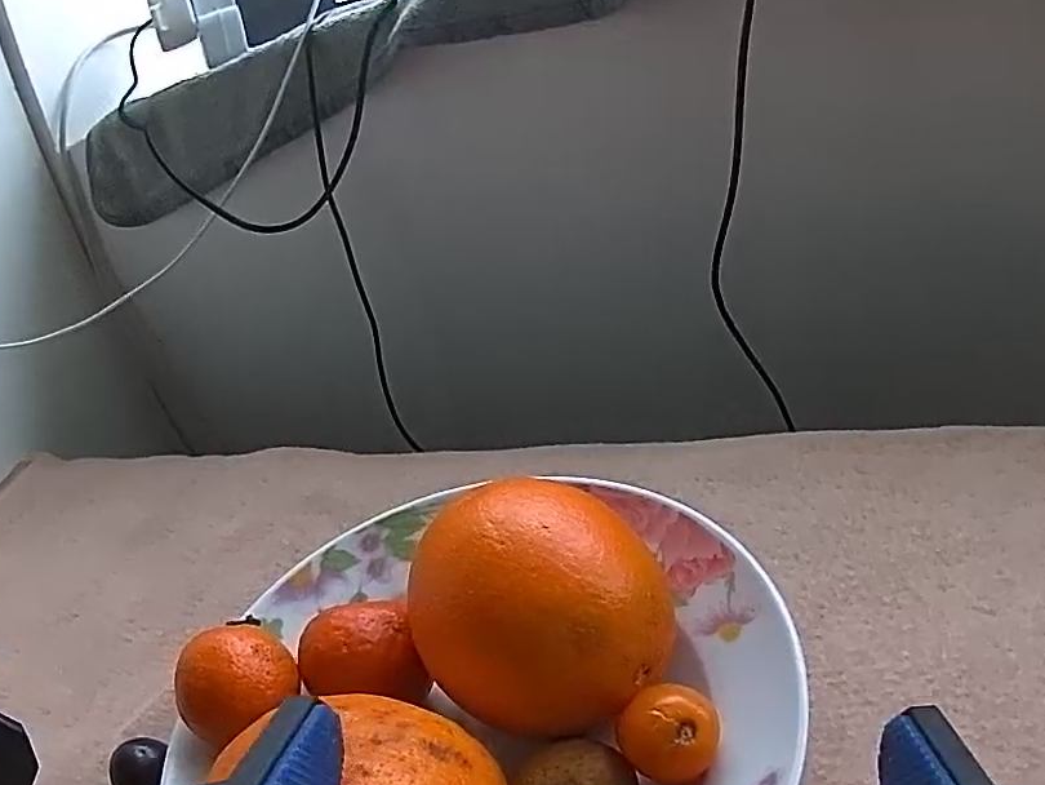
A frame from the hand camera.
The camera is one hundred eighty-two millimetres above the work surface.
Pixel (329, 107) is one hundred forty-two millimetres above the work surface.
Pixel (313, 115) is one hundred forty millimetres above the work surface.
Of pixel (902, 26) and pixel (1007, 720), pixel (1007, 720) is lower.
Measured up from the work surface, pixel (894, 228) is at twenty-nine millimetres.
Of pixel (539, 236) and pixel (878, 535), pixel (878, 535) is lower.
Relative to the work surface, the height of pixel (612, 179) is sixty-seven millimetres.
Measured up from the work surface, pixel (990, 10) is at one hundred thirty-nine millimetres.
